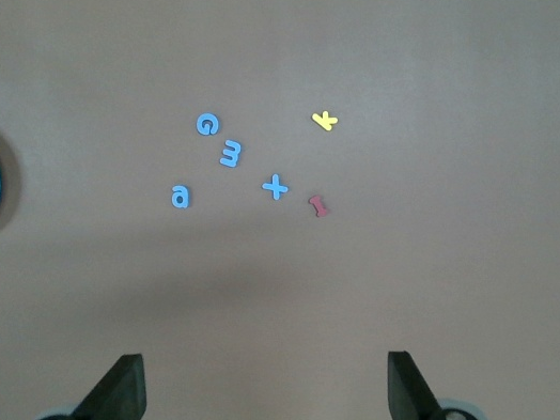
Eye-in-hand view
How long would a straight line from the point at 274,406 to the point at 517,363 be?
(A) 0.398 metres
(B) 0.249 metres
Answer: A
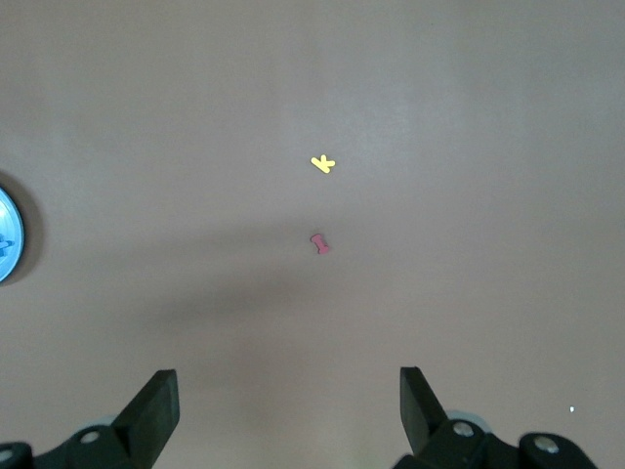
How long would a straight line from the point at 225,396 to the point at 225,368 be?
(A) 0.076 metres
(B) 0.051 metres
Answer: B
